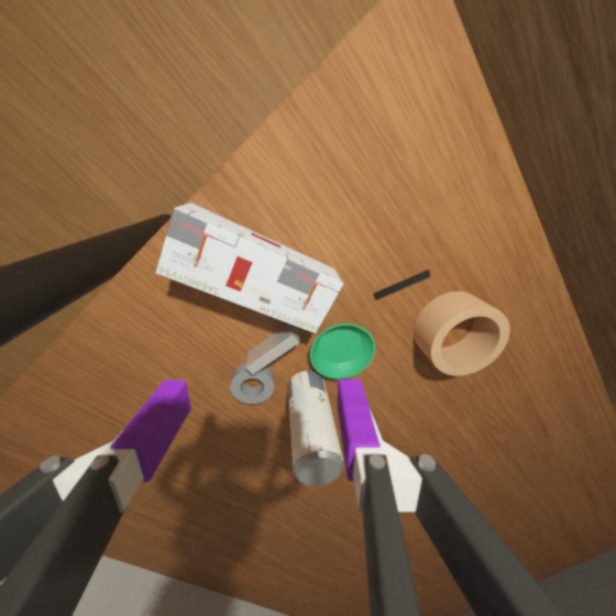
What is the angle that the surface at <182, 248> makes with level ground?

approx. 0 deg

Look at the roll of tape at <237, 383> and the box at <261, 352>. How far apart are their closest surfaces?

approx. 6 millimetres

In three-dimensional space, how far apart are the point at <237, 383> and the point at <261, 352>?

approx. 62 millimetres

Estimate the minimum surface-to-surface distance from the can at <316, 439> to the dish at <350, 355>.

approx. 11 millimetres

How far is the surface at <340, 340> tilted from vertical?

approx. 90 deg

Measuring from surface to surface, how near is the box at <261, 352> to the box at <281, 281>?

approx. 21 millimetres

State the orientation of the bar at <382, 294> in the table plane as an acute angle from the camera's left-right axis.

approx. 23 deg

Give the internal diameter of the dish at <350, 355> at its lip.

approx. 82 millimetres

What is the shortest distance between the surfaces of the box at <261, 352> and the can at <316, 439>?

approx. 56 millimetres

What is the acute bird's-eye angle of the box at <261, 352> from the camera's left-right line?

approx. 36 deg

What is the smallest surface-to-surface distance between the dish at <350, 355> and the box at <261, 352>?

approx. 21 millimetres

